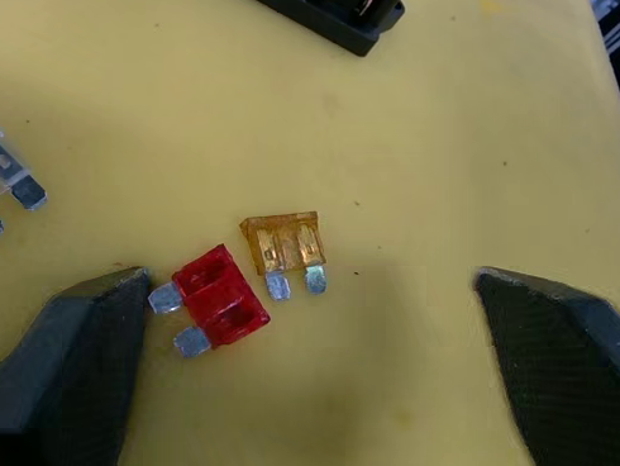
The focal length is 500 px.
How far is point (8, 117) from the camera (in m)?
0.102
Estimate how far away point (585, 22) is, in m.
0.272
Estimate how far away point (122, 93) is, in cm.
11.6
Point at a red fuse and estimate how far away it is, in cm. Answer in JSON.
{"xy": [211, 289], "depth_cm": 9.8}
